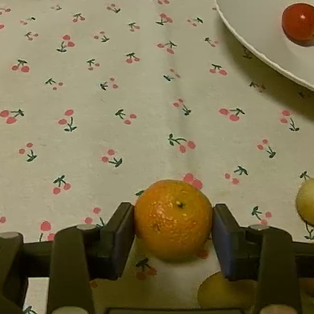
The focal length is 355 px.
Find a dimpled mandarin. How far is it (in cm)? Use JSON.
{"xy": [174, 226], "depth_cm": 13.9}
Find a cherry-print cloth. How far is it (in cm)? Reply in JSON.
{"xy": [35, 103], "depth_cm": 22.6}
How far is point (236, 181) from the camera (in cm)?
20.7
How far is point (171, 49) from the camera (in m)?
0.27
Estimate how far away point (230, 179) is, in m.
0.21
